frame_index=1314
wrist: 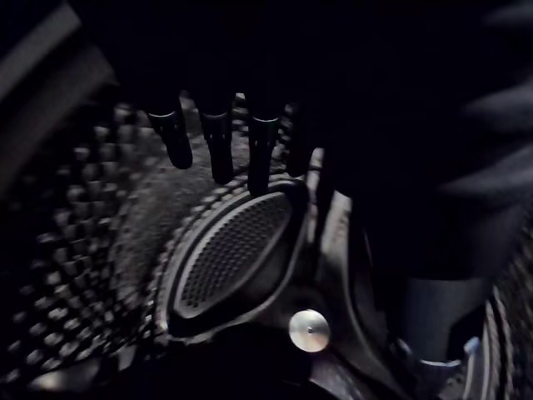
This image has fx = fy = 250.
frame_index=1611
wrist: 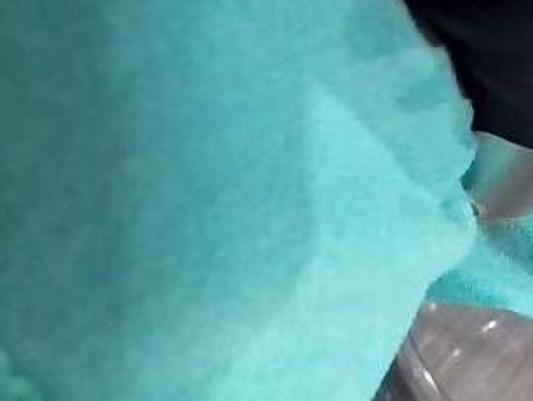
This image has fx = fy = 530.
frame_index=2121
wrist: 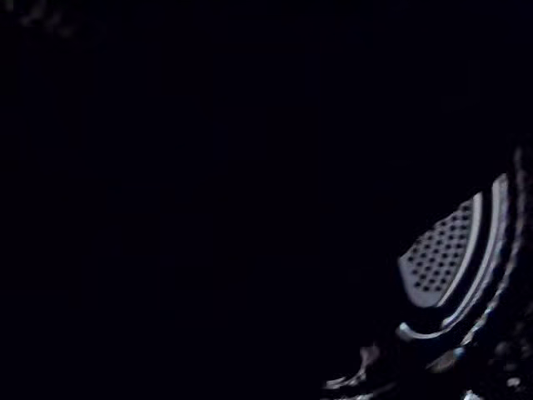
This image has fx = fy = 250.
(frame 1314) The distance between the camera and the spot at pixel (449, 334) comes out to 82mm.
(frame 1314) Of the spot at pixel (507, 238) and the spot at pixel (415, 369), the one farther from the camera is the spot at pixel (415, 369).
